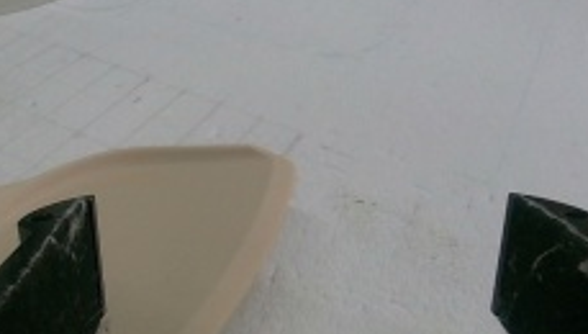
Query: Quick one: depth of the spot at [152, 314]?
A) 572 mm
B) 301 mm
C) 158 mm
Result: C) 158 mm
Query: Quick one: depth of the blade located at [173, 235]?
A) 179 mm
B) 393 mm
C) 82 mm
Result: A) 179 mm
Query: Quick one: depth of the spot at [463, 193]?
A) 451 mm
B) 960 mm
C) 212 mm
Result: C) 212 mm
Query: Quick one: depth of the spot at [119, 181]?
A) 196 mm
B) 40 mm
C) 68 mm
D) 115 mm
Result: A) 196 mm
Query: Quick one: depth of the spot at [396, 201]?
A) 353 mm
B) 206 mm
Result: B) 206 mm
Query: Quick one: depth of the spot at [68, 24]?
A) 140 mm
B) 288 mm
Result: B) 288 mm
